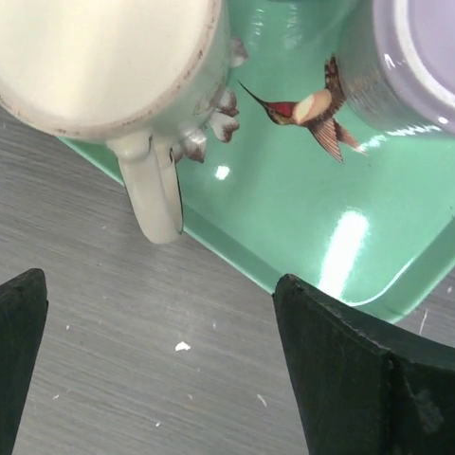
Query: What's the approach-axis offset to the handle near <146, 161> from the fingertips? Measure in inches.
Result: 1.7 inches
Query: What's the approach-axis offset to the cream mug near <103, 70> from the fingertips? Measure in inches.
Result: 2.2 inches
Query: Operator question: is the cream mug near <103, 70> on the right of the gripper? Answer yes or no.
Result: no
